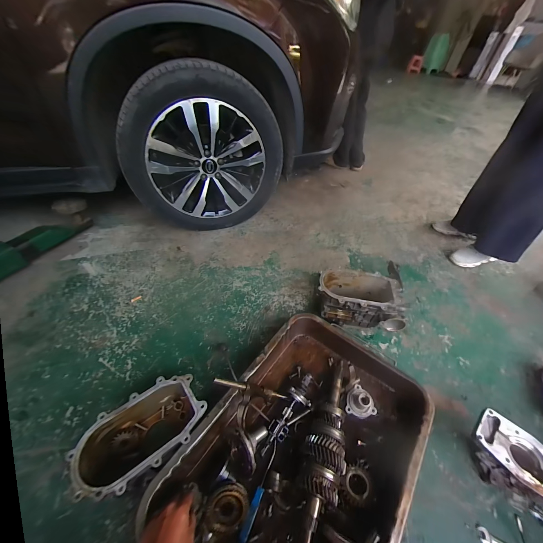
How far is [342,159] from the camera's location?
5.687ft

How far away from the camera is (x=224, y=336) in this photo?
0.831 meters

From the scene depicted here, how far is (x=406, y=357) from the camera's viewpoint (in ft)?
2.659

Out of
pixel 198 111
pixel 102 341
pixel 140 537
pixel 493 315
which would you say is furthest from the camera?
pixel 493 315

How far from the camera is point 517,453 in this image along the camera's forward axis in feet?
1.824

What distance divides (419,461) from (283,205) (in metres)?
1.236

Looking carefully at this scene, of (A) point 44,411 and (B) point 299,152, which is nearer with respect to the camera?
(A) point 44,411

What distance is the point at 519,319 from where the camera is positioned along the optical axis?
95.3cm

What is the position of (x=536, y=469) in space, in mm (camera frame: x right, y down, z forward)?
(593, 443, 538)

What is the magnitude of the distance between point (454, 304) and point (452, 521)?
0.699 meters

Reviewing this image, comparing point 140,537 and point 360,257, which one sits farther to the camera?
point 360,257

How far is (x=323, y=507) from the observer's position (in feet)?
1.747

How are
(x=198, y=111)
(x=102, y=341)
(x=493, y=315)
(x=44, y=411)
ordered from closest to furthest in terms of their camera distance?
(x=44, y=411)
(x=102, y=341)
(x=198, y=111)
(x=493, y=315)

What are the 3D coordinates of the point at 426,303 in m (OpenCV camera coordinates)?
(0.625, 0.128, 0.971)

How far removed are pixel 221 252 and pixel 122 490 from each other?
835mm

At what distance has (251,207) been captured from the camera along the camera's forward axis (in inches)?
47.88

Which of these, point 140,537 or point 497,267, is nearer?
point 140,537

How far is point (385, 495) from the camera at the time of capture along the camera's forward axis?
0.550 metres

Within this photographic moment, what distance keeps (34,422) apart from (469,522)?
1.064m

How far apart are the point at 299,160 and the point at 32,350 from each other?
1.731 metres

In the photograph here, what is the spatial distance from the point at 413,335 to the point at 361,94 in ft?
4.672

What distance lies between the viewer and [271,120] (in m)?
0.952

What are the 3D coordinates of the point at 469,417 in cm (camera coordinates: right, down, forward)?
(55.6, 41.0, 67.6)
